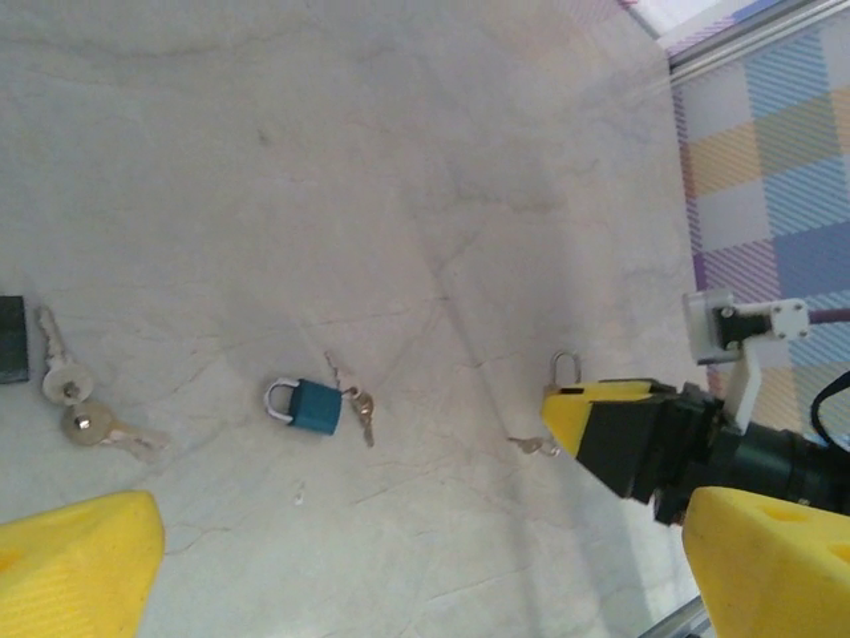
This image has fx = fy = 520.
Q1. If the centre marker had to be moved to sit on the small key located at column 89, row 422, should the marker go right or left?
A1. left

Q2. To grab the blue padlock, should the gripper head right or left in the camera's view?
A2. left

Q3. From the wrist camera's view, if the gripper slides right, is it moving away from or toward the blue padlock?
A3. away from

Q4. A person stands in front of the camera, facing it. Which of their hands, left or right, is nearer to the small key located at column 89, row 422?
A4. right

